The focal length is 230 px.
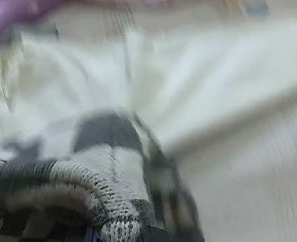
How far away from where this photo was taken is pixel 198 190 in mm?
272

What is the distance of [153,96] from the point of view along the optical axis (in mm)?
337

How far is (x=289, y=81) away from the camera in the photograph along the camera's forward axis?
0.953 feet

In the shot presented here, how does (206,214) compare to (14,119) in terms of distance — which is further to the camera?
(14,119)

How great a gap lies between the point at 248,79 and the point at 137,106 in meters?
0.17

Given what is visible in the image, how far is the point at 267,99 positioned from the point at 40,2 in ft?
2.01

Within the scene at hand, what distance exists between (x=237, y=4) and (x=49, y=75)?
0.41m

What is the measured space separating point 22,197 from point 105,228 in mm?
43

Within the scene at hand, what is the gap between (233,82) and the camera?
310mm

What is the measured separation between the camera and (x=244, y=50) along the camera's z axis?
333 millimetres

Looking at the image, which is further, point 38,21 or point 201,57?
point 38,21

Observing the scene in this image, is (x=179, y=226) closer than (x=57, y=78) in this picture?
Yes

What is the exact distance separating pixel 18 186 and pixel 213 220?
23.6 centimetres

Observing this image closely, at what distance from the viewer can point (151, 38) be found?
0.40 meters

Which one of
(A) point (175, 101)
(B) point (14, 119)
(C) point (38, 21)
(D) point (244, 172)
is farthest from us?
(C) point (38, 21)

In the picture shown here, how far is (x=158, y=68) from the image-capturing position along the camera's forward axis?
0.36 meters

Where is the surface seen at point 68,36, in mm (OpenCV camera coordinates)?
(-168, -191, 454)

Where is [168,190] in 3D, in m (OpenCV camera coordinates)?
(0.023, 0.075, 0.238)

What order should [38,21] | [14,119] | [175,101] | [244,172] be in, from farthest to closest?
[38,21]
[14,119]
[175,101]
[244,172]

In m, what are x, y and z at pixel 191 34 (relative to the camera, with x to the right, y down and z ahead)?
(0.080, -0.155, 0.381)

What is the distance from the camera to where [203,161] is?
0.937 ft

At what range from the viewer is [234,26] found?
0.37 metres

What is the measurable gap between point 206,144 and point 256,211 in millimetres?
110
